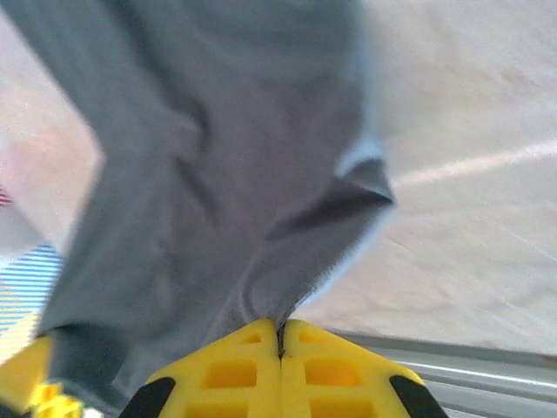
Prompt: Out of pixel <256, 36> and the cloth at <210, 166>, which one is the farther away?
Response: cloth at <210, 166>

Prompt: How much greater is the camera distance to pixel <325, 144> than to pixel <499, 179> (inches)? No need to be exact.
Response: 1

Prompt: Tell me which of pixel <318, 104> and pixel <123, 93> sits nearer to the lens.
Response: pixel <318, 104>

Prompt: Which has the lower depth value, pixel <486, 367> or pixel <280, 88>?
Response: pixel <280, 88>

